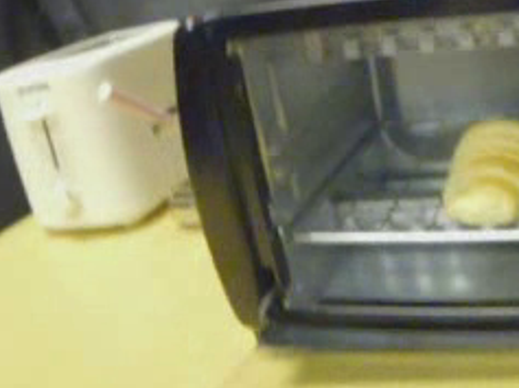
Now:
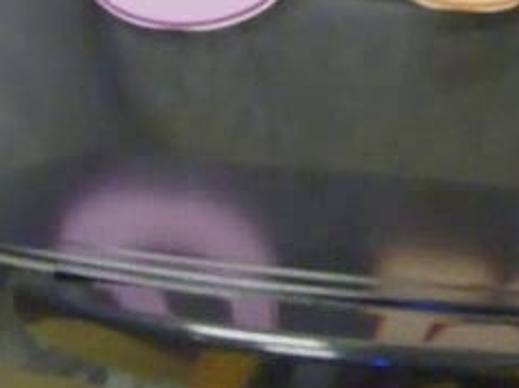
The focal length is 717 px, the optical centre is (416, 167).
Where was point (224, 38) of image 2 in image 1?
out of view
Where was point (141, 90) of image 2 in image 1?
out of view
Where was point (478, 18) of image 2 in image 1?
out of view
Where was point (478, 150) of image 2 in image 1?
out of view
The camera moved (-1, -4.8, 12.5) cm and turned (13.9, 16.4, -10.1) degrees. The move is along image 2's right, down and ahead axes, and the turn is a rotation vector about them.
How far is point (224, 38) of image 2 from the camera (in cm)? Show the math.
In image 1: out of view, so can't triangulate
Depth by eye ≈ 66.4 cm
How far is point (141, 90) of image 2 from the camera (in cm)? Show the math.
In image 1: out of view, so can't triangulate
Depth by eye ≈ 67.9 cm
